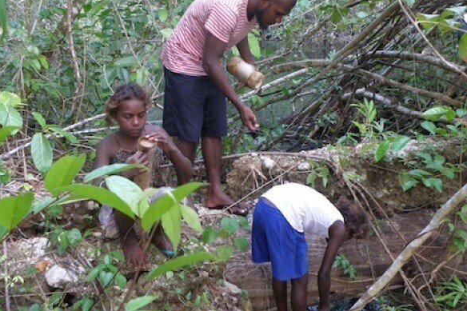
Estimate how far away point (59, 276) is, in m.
2.469
